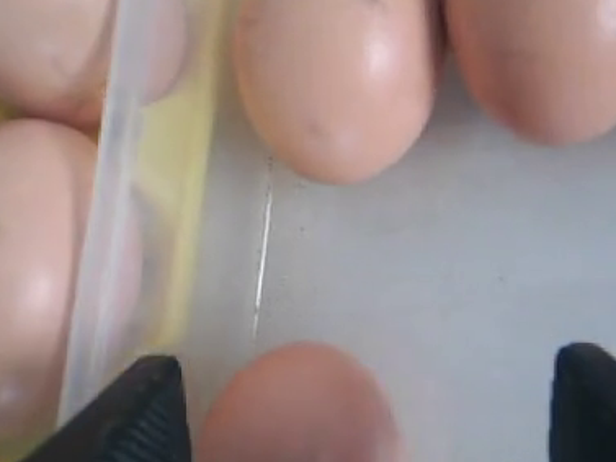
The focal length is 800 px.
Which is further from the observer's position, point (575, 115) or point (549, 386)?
point (549, 386)

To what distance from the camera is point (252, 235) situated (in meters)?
0.192

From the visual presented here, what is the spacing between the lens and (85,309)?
14.3cm

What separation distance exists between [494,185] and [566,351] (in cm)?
6.9

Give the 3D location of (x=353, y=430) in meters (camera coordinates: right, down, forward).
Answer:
(0.008, 0.034, 0.142)

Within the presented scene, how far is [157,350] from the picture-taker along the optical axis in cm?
16.1

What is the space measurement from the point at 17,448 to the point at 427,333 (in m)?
0.084

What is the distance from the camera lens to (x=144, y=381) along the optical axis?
10.9 cm

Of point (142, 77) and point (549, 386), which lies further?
point (549, 386)

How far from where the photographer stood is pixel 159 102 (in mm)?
148

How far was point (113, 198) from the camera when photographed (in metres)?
0.142

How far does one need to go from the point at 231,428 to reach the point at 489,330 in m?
0.060

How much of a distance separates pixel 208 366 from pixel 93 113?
0.199 feet

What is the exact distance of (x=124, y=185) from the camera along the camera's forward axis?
14.2 cm

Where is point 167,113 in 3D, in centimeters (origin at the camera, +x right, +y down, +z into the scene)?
(-2.6, -2.2, 15.1)

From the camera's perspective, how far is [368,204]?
18.5cm

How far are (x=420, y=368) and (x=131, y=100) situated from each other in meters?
0.084

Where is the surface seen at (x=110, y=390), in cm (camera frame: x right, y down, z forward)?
(-2.5, 2.0, 10.6)

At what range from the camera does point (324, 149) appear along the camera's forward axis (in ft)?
0.489

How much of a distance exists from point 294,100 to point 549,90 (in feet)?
0.147
